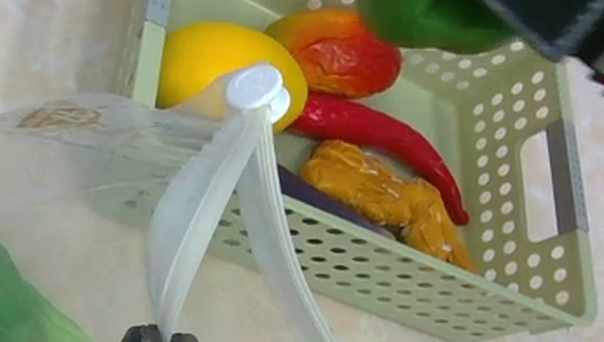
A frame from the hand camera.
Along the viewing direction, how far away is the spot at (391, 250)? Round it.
about 15 inches
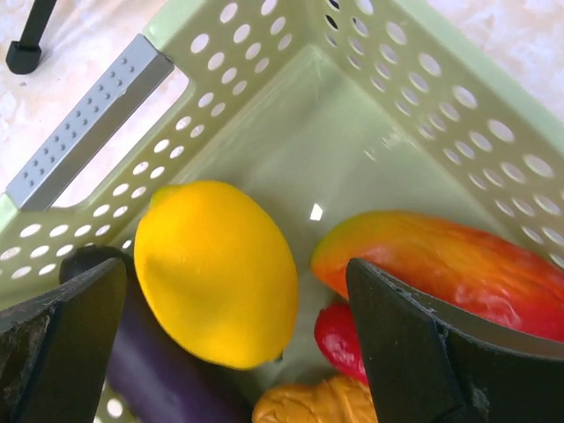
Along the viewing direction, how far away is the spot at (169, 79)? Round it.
about 8 inches
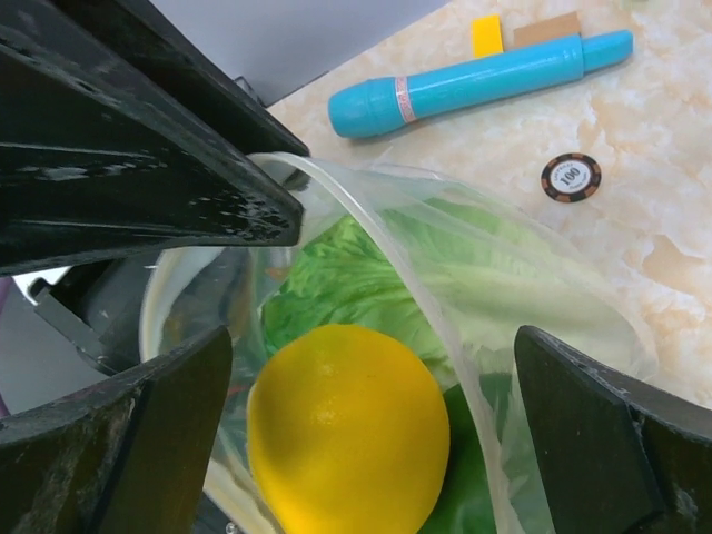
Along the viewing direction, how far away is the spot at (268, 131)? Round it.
about 5 inches
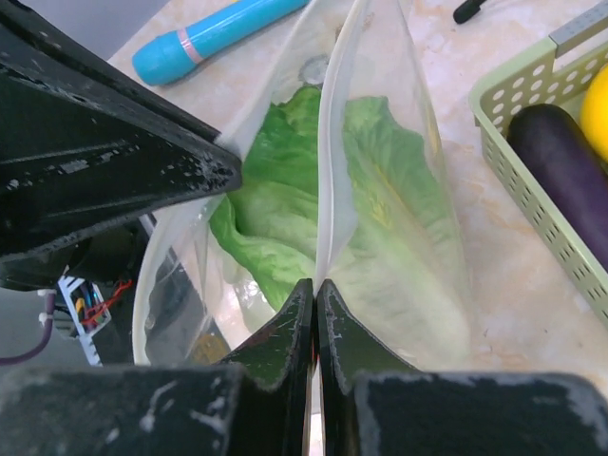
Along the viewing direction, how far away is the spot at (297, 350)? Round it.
about 3 inches
